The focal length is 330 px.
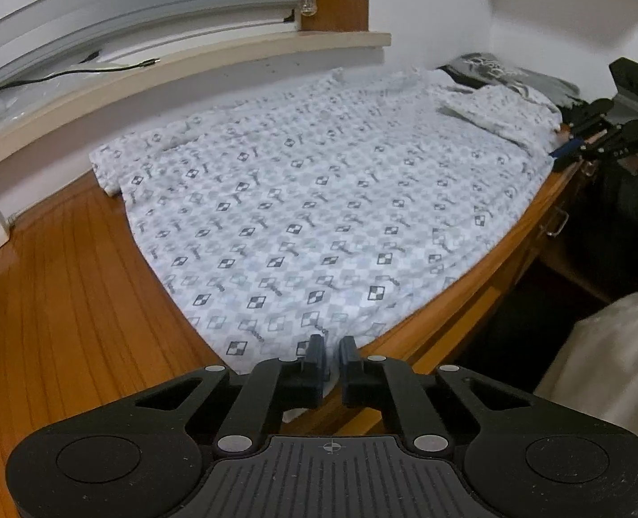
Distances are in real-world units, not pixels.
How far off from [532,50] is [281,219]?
1.011 metres

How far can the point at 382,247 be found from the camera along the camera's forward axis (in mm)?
221

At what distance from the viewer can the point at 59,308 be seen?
0.206 metres

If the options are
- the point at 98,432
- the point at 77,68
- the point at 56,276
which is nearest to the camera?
the point at 98,432

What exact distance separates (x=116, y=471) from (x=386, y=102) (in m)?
0.504

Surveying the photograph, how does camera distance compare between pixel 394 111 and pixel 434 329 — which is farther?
pixel 394 111

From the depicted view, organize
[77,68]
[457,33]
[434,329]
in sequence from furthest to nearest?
[457,33]
[77,68]
[434,329]

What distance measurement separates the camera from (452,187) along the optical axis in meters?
0.277

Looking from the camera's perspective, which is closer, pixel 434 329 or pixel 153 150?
pixel 434 329

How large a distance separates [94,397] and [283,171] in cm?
24.6

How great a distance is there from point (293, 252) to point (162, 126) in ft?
1.110

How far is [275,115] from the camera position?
414mm

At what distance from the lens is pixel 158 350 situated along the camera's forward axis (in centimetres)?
17.5

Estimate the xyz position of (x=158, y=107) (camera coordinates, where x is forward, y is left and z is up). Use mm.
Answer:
(399, 228, 214)

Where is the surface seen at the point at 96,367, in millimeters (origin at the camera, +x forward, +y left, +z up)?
(166, 139, -67)

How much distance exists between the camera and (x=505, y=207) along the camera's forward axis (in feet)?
0.844

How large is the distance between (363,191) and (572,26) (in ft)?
3.137

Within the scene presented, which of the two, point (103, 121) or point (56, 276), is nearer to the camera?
point (56, 276)

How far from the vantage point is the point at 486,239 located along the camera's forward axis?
9.01 inches

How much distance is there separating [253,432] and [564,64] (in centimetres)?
112.4

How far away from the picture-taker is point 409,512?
0.039 meters

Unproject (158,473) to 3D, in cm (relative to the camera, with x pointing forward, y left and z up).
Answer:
(4.6, 3.0, -3.9)

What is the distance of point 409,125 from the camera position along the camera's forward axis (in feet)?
1.259
